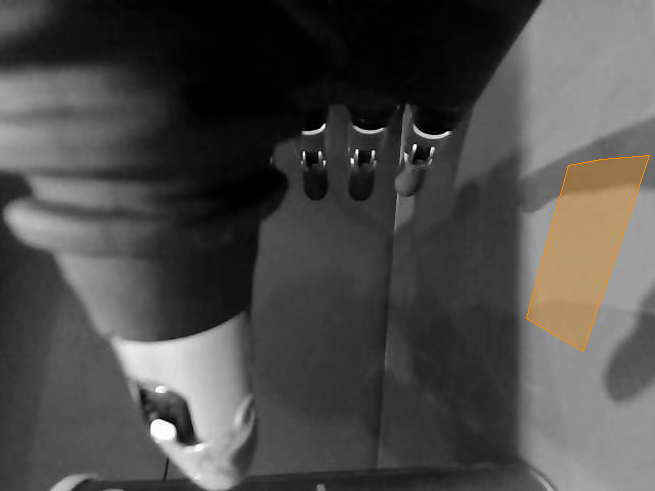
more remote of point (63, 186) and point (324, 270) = point (324, 270)
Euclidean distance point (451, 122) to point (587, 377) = 13.6cm
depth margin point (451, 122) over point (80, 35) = 7.7cm
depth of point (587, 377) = 14.5cm
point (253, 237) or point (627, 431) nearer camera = point (253, 237)
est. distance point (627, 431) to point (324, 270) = 31.0cm
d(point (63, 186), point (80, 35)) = 2.1cm
